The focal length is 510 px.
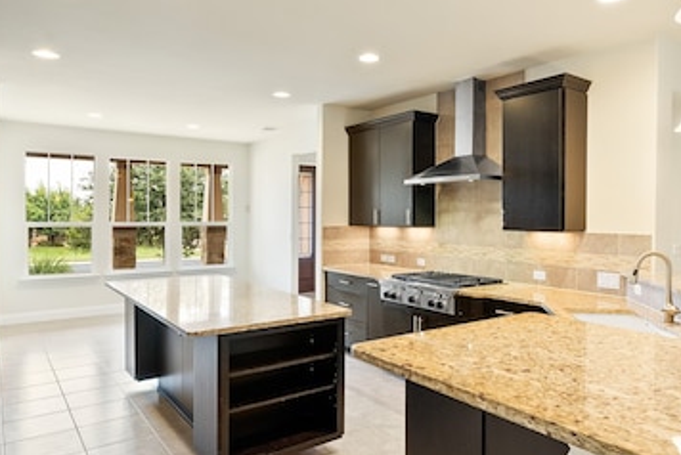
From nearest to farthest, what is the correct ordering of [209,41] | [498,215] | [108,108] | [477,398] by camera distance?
[477,398] → [209,41] → [498,215] → [108,108]

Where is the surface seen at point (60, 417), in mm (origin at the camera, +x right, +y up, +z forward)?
(-1925, -1320, 3693)

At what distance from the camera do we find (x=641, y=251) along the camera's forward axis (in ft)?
10.7

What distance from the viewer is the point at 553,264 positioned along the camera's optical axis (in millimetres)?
3911

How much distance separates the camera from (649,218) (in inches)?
128

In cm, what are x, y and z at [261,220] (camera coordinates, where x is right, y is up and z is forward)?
(-123, 11, 826)

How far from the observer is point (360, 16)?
3015mm

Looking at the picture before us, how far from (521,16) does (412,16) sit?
25.2 inches

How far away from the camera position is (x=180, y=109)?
5872mm

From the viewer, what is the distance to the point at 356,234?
5.81 metres

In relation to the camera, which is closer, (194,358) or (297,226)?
(194,358)

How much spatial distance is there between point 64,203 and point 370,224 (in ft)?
14.3

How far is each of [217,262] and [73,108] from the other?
3.30m

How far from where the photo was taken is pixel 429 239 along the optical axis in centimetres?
512

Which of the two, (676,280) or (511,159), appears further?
(511,159)

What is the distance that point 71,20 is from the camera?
10.5 ft

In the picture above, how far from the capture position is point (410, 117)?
4871mm

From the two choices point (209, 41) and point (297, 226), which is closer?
point (209, 41)

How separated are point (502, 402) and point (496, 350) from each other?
15.7 inches

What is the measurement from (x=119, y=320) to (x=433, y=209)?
4551 millimetres

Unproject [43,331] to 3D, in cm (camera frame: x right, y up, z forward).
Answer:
(-348, -123, 630)

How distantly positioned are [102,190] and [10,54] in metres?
3.59

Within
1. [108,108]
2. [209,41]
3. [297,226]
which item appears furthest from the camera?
[297,226]
